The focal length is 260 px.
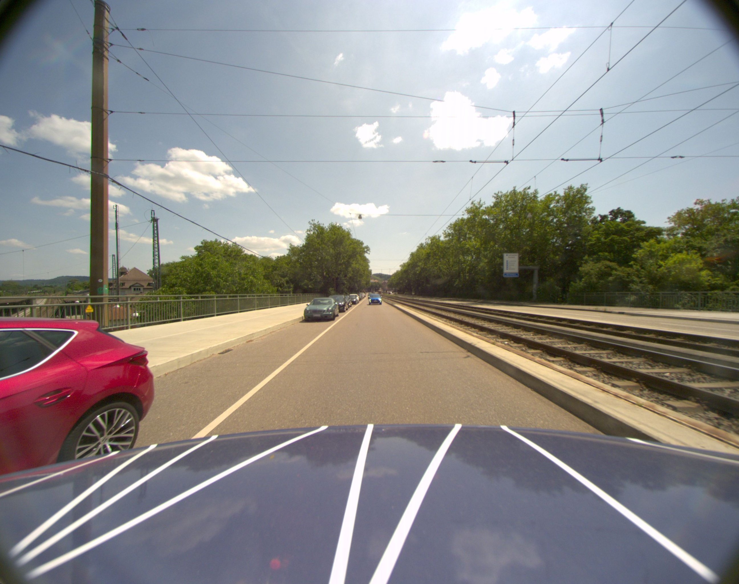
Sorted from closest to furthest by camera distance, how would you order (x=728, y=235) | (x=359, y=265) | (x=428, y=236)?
1. (x=728, y=235)
2. (x=359, y=265)
3. (x=428, y=236)

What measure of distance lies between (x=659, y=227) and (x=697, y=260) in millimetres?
7755

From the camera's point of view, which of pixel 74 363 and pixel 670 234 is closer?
pixel 74 363

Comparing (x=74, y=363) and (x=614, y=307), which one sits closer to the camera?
(x=74, y=363)

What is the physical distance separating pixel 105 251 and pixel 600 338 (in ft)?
51.9

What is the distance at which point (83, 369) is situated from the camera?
2291mm

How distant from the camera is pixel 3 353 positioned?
1.85 m

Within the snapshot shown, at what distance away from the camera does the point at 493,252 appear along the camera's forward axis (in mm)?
39479

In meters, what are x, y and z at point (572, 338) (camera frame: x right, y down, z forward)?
(5.87, 1.27, 7.56)

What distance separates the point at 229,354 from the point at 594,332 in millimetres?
12083

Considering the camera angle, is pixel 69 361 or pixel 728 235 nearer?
pixel 69 361

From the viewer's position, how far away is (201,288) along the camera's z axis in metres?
21.7

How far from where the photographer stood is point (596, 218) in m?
33.6

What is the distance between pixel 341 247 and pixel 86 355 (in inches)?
2088

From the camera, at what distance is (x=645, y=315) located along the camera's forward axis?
15495 millimetres

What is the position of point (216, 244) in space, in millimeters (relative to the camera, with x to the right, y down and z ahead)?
(-38395, -12592, 64539)

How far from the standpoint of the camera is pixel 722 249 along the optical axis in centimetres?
1983

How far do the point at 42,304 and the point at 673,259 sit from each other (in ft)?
112

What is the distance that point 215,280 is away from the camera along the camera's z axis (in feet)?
72.1

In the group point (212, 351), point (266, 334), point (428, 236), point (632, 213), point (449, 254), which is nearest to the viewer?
point (212, 351)

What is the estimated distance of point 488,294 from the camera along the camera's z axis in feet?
152

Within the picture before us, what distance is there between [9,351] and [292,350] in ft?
19.7

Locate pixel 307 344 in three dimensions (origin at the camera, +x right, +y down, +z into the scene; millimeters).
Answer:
(-2136, 1658, 8787)
